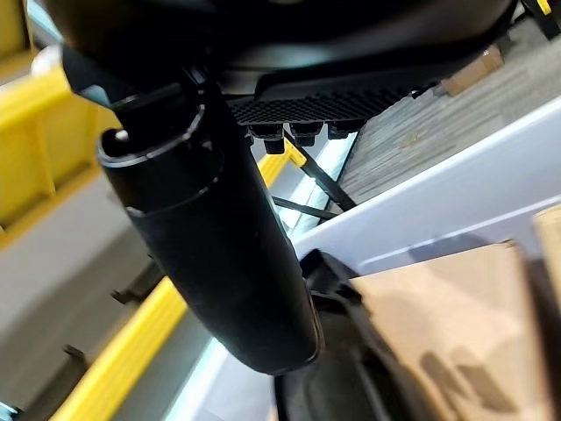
### Find the depth of pixel column 472, row 396.
a) 15.4 cm b) 31.2 cm c) 63.0 cm d) 7.6 cm
a

### Which is farther out, pixel column 438, row 361 or pixel column 309, row 346?
a) pixel column 438, row 361 b) pixel column 309, row 346
a

### Please estimate how far pixel column 249, row 280 lies from pixel column 254, row 336.
a) 5.3 cm b) 8.9 cm c) 3.2 cm d) 1.9 cm
d

